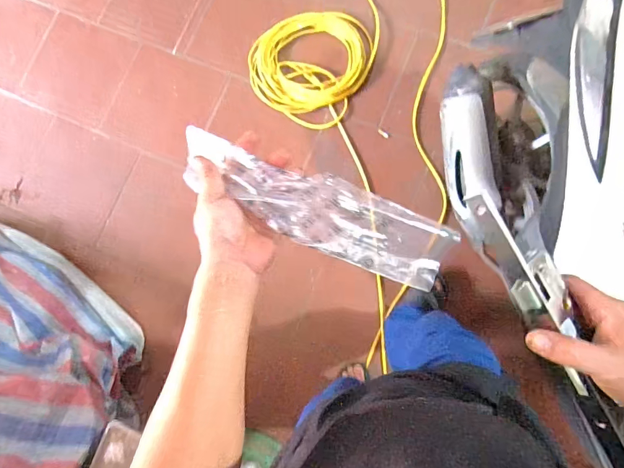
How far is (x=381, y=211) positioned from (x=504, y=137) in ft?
2.60

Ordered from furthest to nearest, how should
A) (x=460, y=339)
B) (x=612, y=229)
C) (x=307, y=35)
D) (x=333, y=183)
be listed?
(x=307, y=35) > (x=460, y=339) > (x=612, y=229) > (x=333, y=183)

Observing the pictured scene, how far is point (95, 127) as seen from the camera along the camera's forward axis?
4.993 ft

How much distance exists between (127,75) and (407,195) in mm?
1160

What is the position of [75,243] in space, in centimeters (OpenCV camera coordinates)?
(-89.9, 3.6, 146.1)

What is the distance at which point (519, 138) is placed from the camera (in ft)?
3.25

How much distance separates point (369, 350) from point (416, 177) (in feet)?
1.98

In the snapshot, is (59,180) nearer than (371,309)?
No

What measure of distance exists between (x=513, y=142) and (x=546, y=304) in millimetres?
793

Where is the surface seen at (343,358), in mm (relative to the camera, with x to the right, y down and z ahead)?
(104, 411, 1275)

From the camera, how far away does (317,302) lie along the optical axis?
1317 mm

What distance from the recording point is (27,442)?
1.01 m

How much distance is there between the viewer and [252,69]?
1.41 meters

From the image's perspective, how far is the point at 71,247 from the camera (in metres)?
1.46

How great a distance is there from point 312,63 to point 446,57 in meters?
0.46

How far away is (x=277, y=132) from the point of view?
55.49 inches

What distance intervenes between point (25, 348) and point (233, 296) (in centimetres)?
132.7

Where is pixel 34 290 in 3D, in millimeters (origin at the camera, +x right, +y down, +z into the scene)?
(-954, 193, 1323)

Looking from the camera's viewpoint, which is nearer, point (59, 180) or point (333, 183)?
point (333, 183)

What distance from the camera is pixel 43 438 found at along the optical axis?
1.03 meters

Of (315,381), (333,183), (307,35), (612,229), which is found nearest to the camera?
(333,183)

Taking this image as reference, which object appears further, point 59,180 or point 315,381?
point 59,180

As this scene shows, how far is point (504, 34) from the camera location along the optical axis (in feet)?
2.95
